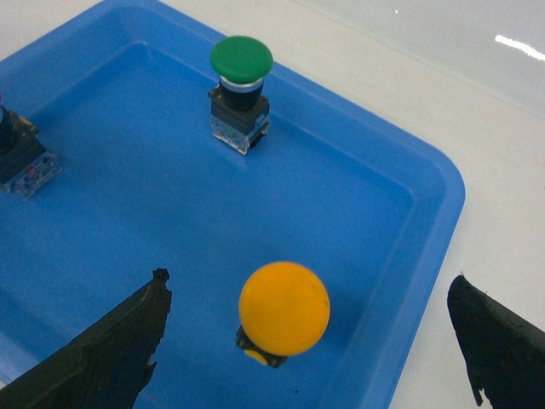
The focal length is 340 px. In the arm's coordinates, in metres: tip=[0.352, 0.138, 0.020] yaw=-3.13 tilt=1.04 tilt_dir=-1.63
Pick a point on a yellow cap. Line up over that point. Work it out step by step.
Yellow cap: pixel (283, 308)
Spot straight below the gripper: (289, 317)
Gap right in the picture ≈ -0.002 m
Gap up in the picture ≈ 0.004 m
Picture right, in the arm's axes = (cos(yaw), sin(yaw)) = (cos(-3.13), sin(-3.13)) = (-1.000, -0.012)
Picture up, in the arm's axes = (-sin(yaw), cos(yaw)) = (0.012, -1.000)
Move = gap right × picture right + gap up × picture up = -0.002 × (-1.000, -0.012) + 0.004 × (0.012, -1.000) = (0.002, -0.004) m
Target = tip + move = (0.352, 0.138) + (0.002, -0.004) = (0.354, 0.134) m
Length of the move = √(0.002² + (-0.004)²) = 0.004 m
Already lined up (within 0.02 m)? 0.004 < 0.02, so yes
